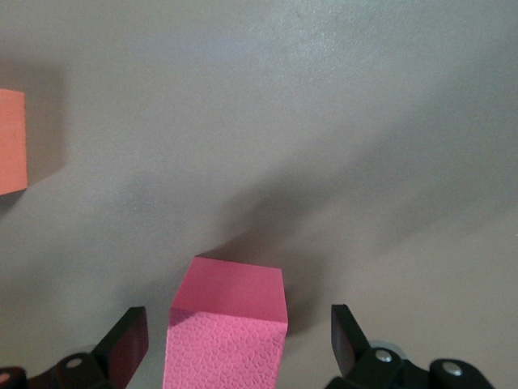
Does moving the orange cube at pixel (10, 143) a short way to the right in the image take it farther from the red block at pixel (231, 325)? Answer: no
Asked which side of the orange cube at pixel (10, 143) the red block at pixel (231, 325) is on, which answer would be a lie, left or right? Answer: left
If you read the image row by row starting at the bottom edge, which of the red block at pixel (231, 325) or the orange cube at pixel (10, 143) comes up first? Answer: the red block
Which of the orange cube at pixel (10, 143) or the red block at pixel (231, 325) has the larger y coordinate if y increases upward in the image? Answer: the orange cube
